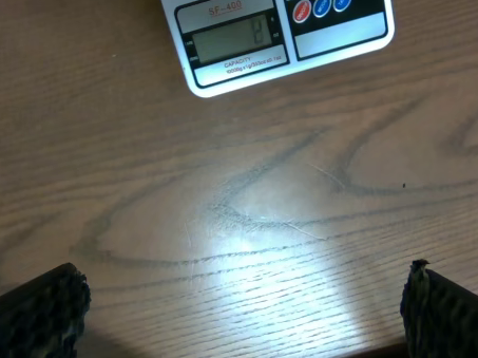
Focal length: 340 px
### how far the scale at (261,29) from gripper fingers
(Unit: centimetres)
The fingertips are 18.9 centimetres from the scale at (261,29).

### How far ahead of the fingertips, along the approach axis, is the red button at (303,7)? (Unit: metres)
Looks like 0.186 metres.

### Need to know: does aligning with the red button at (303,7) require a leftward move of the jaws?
No

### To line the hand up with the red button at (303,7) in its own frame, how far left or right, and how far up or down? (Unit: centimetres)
In the gripper's frame, pointing the fingers straight at the red button at (303,7) calls for a shift of 3.8 centimetres to the right and 6.8 centimetres up.

